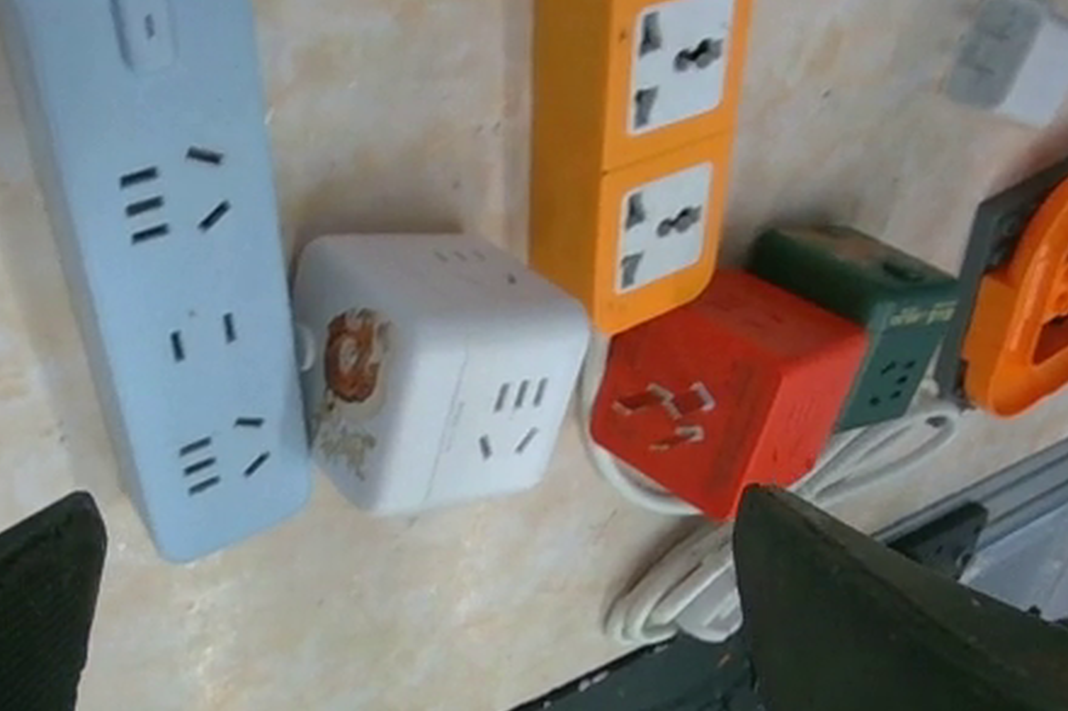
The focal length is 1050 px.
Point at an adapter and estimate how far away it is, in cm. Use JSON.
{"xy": [447, 328], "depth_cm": 23.9}
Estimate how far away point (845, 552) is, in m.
0.116
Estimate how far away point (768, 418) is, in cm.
31.6
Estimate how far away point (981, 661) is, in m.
0.086
